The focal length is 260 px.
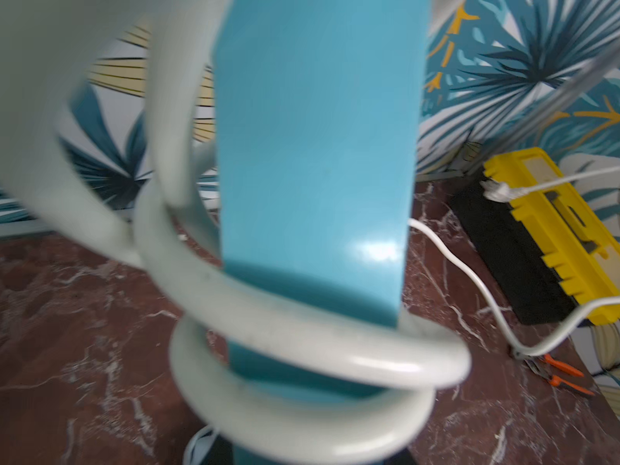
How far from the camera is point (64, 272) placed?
0.361m

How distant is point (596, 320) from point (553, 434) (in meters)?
0.230

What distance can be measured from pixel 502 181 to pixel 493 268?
0.664 feet

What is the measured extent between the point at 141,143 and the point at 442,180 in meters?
0.722

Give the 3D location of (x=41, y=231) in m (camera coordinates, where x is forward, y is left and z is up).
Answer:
(0.376, 0.395, 0.002)

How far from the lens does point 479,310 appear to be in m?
0.588

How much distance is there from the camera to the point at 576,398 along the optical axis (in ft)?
1.901

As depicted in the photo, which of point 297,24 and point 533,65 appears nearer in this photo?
point 297,24

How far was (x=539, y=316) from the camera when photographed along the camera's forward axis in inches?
22.63

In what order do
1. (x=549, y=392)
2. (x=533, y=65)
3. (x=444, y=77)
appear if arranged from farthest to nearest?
(x=549, y=392), (x=533, y=65), (x=444, y=77)

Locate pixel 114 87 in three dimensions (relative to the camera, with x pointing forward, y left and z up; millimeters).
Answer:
(277, 211, 147)

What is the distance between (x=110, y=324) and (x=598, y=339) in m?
1.017

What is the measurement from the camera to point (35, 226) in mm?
376

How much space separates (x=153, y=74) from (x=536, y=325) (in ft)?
2.786

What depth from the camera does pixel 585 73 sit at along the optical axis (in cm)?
57.1

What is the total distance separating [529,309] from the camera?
0.590m

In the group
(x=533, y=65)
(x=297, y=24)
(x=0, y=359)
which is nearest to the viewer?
(x=297, y=24)

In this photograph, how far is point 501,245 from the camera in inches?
23.90

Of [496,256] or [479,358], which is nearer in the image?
[479,358]

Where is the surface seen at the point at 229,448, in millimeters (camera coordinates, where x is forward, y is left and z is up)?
(61, 19, -48)

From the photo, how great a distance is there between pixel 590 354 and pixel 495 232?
1.264ft

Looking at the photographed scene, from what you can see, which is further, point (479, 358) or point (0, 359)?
point (479, 358)

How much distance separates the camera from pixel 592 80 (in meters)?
0.569
